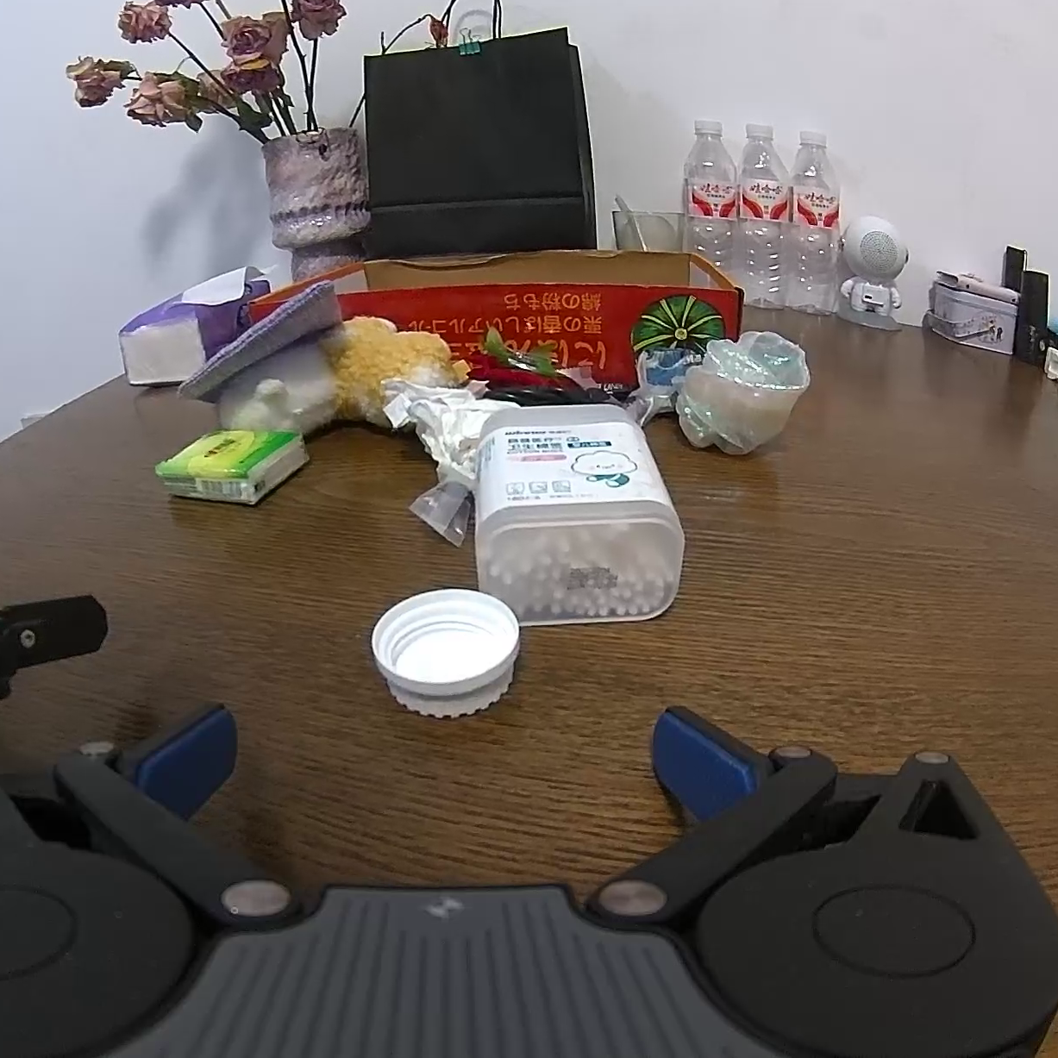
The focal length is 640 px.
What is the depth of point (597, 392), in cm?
36.0
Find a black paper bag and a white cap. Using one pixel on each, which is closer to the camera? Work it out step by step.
Black paper bag: at (480, 160), depth ≈ 61.4 cm
White cap: at (442, 647), depth ≈ 17.8 cm
Depths: 17.8 < 61.4
Answer: white cap
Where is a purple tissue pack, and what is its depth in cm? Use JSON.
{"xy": [188, 328], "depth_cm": 50.4}
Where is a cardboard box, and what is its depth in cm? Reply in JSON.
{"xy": [585, 304], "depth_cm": 36.1}
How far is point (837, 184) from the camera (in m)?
0.540
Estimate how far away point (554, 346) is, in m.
0.381
